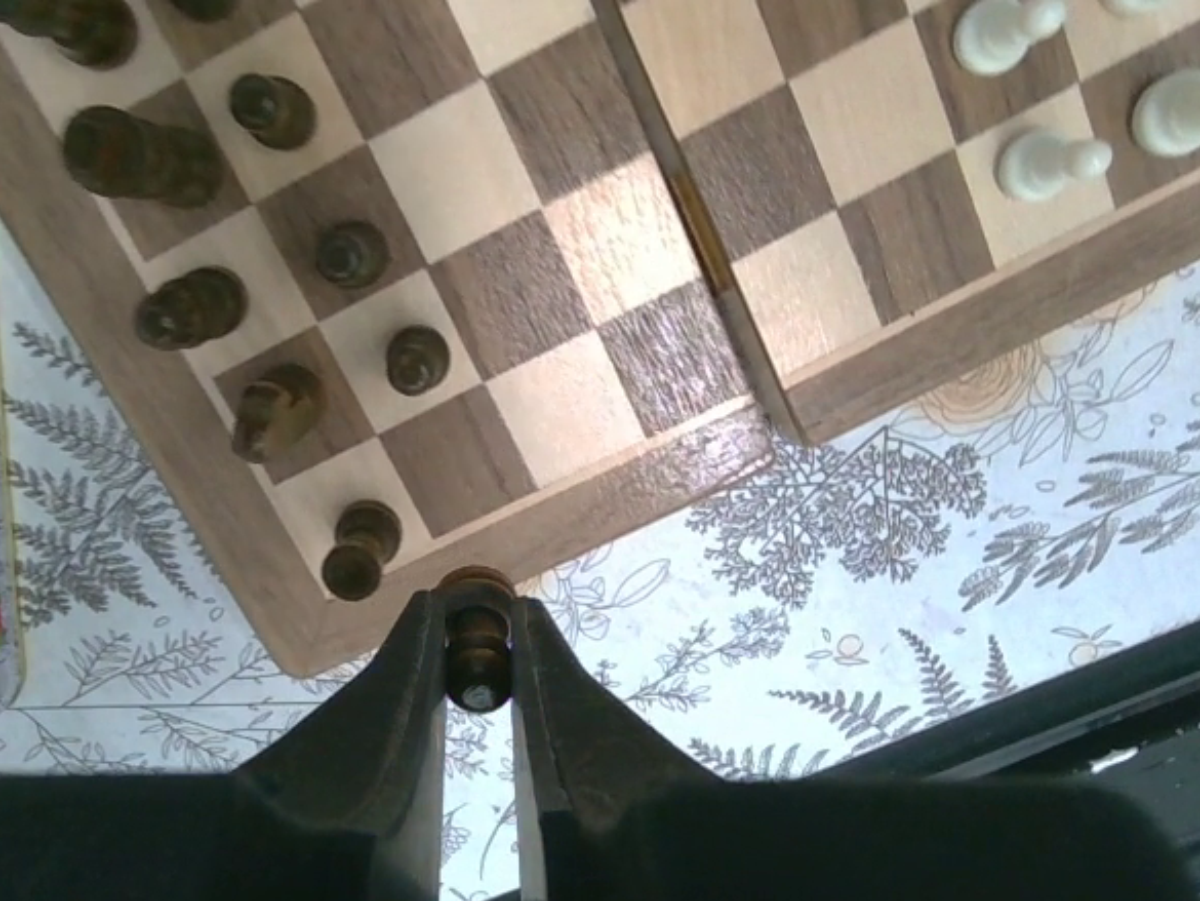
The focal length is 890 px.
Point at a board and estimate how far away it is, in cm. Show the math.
Location: (587, 421)
Endpoints: (82, 345), (627, 97)
Span in the image = √((627 - 82)² + (345 - 97)²) = 599 px
Real span ≈ 14.2 cm
Distance from the camera = focal length · real span / span in the image = 890 · 14.2 / 599 = 21.1 cm
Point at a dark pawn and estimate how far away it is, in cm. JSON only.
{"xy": [370, 532], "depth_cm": 21.5}
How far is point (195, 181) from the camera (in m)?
0.192
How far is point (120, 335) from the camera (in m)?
0.213
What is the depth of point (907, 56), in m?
0.196
